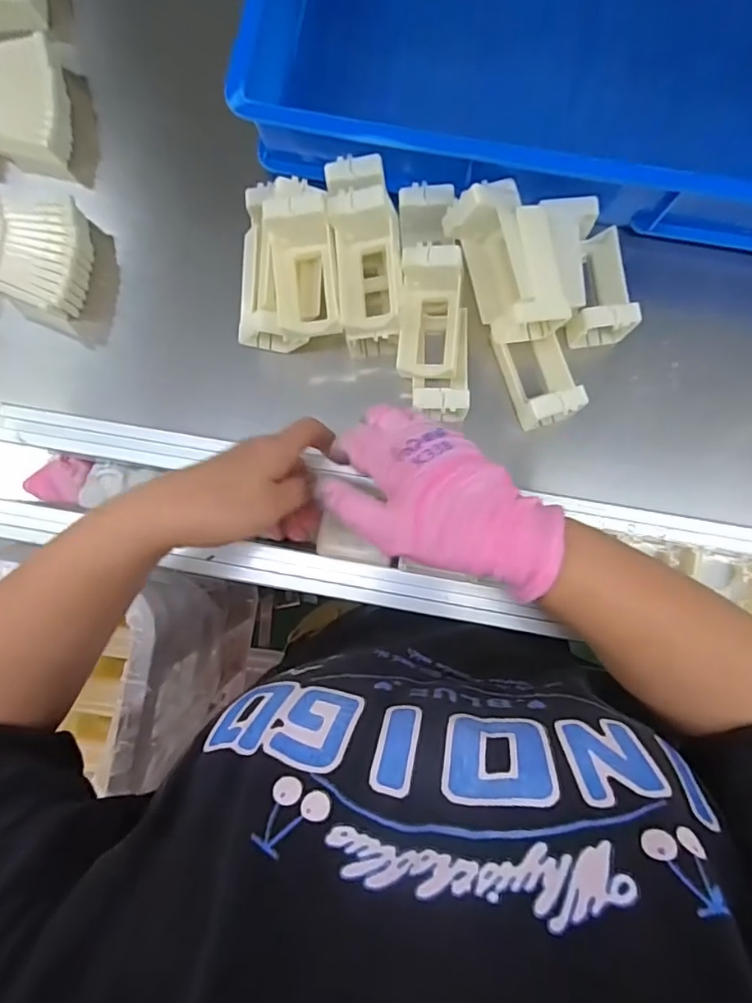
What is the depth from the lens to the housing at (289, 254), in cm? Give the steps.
Opposite edges: (287, 178), (287, 352)
Real span across the line of sight: about 15.1 cm
Span in the image = 352 - 178 = 174 px
Focal length: about 550 px
Depth = focal length * real span / span in the image = 550 * 15.1 / 174 = 47.7 cm
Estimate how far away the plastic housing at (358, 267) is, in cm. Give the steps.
Opposite edges: (353, 156), (376, 355)
Real span across the line of sight: about 17.6 cm
Span in the image = sqrt((376 - 353)^2 + (355 - 156)^2) = 200 px
Depth = focal length * real span / span in the image = 550 * 17.6 / 200 = 48.4 cm
